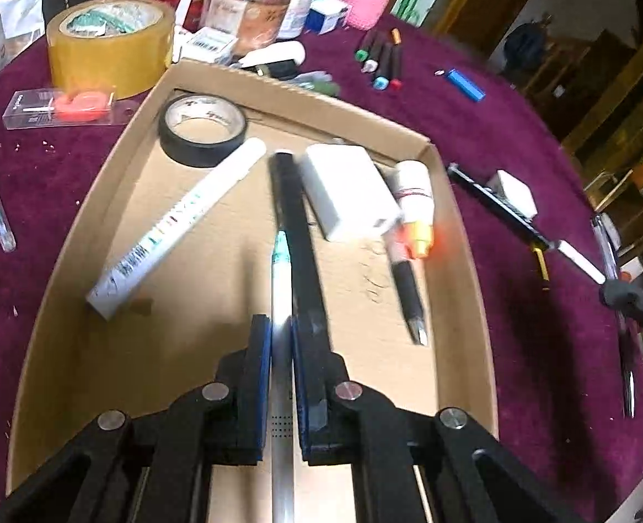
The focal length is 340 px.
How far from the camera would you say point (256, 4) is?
224 millimetres

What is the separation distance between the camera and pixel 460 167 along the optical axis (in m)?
0.306

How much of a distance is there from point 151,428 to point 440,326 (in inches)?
7.08

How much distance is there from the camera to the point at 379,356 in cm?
18.3

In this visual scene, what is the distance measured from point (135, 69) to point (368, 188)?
18.8 cm

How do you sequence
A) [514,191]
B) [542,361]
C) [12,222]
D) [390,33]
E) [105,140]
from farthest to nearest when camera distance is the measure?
[390,33], [514,191], [542,361], [105,140], [12,222]

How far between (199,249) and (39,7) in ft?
3.255

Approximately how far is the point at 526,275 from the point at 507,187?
94 millimetres

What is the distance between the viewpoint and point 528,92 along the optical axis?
2658 mm

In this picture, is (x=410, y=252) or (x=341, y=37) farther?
(x=341, y=37)

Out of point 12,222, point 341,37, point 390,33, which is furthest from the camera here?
point 390,33

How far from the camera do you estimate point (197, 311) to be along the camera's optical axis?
15.5cm

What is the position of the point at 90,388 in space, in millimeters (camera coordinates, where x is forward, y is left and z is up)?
(117, 99, -59)

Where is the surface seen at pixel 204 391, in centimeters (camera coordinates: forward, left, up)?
(7.7, 2.8, -3.3)

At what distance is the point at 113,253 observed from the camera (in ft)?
0.491

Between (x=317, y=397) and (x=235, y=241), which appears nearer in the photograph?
(x=317, y=397)

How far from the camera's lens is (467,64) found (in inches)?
23.59

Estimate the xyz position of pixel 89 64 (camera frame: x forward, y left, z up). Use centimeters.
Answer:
(16.4, 15.9, 13.6)

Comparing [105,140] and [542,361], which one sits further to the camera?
[542,361]

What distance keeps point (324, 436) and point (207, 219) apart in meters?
0.144

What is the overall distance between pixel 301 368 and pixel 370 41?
1.517 ft

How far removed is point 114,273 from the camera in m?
0.132

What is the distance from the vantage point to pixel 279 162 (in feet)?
0.673
